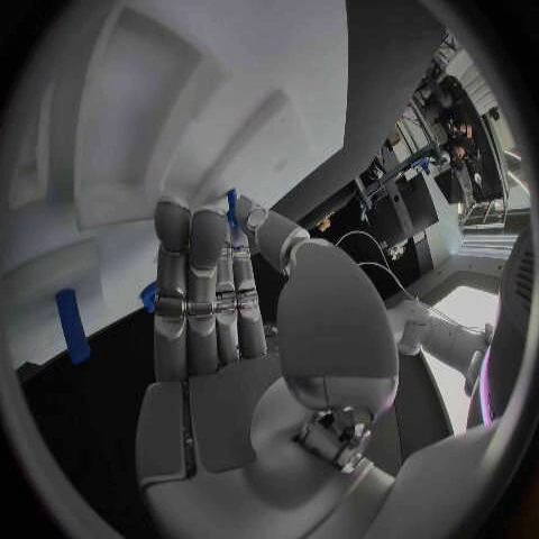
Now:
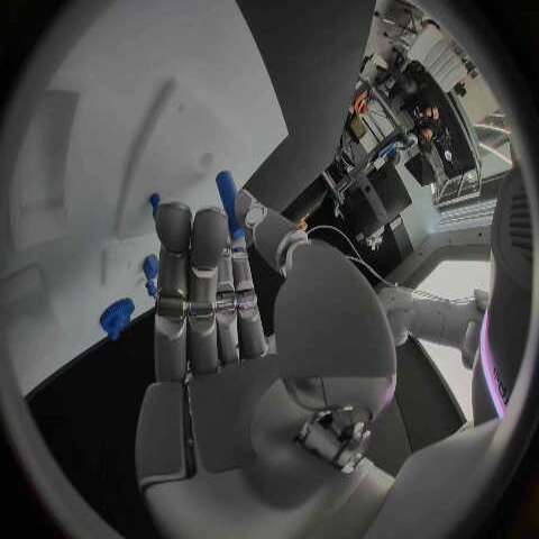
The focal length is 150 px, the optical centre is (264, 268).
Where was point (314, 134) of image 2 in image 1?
[361, 146]
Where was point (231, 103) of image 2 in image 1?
[315, 118]
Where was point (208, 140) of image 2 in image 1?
[288, 146]
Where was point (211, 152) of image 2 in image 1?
[287, 158]
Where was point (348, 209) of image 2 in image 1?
[375, 216]
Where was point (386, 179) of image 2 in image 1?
[415, 191]
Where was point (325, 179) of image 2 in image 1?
[355, 182]
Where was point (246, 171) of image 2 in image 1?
[303, 174]
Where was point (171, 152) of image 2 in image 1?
[259, 151]
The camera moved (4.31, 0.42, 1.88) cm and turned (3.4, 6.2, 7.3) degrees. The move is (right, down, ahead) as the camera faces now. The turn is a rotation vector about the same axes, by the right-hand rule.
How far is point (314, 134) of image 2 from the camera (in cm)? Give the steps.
In image 1: (361, 146)
Lens distortion: too large to triangulate
Depth by eye ≈ 22.4 cm
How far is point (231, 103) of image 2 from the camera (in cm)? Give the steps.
In image 1: (315, 118)
Lens distortion: too large to triangulate
Depth by eye ≈ 8.7 cm
